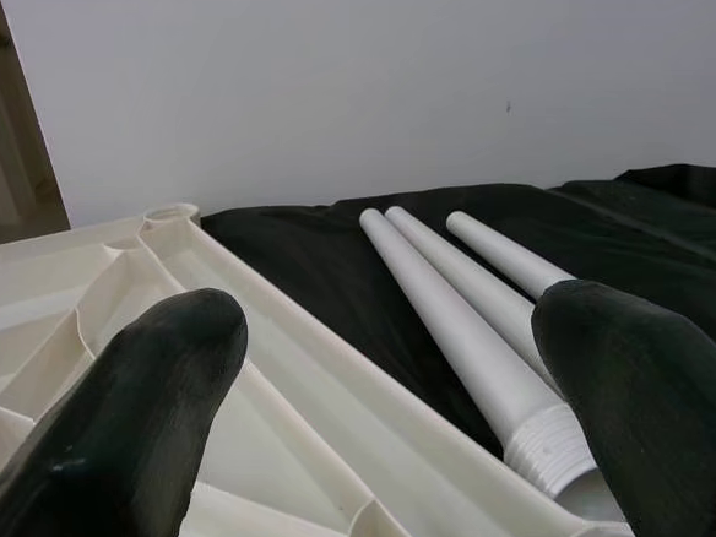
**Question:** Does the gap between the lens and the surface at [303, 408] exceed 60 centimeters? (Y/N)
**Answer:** N.

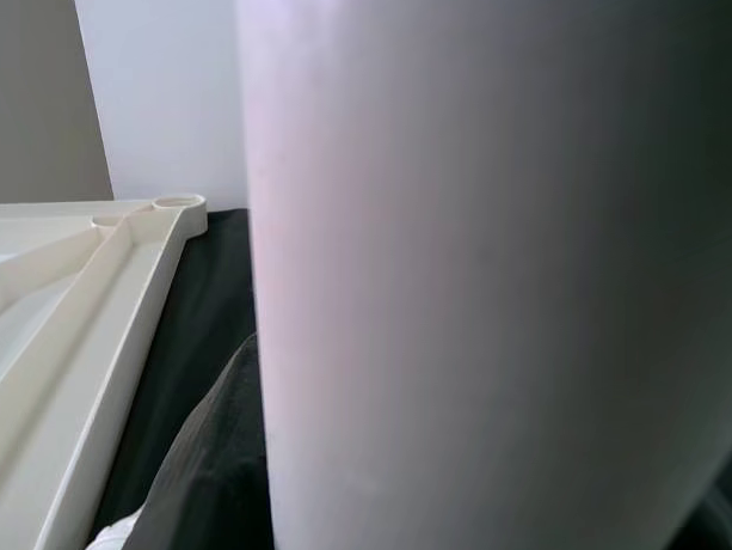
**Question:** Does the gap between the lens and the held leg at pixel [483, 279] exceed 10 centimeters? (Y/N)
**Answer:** N.

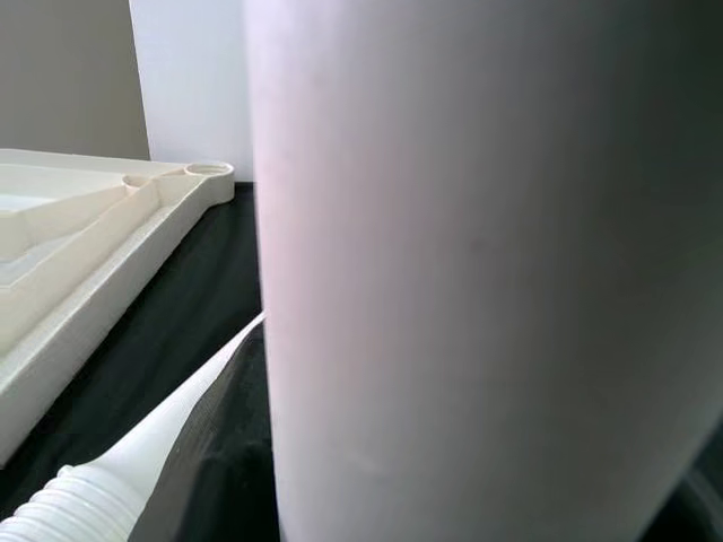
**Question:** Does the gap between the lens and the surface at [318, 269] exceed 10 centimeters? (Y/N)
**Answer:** N.

